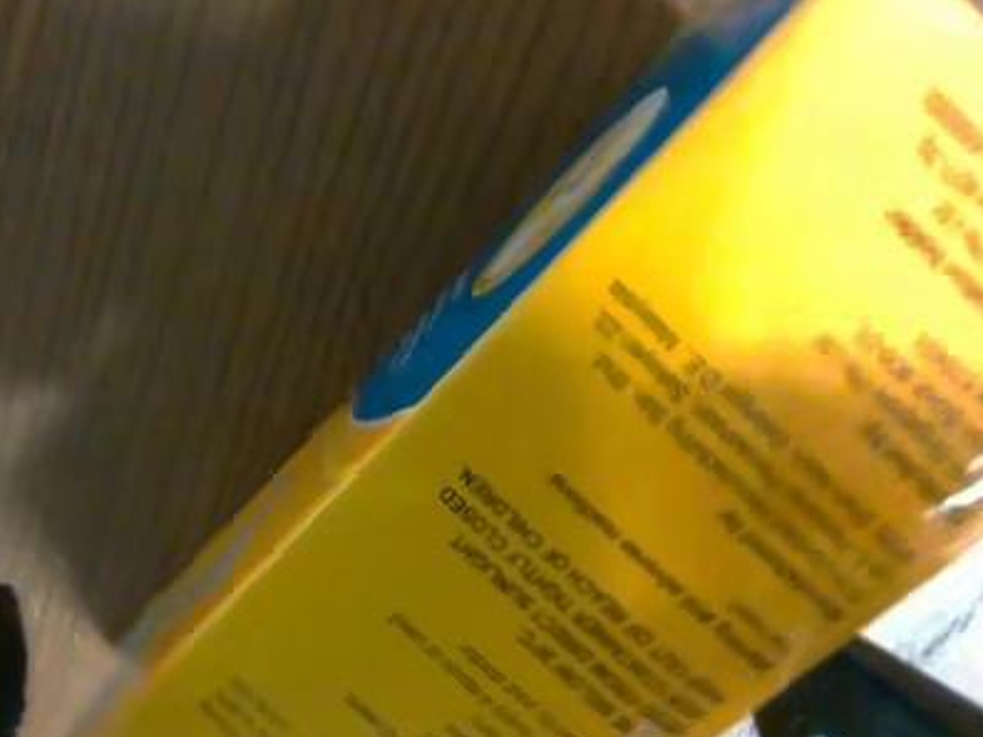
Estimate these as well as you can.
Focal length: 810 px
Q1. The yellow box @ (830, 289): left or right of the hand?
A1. Right

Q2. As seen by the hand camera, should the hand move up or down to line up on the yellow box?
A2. Up

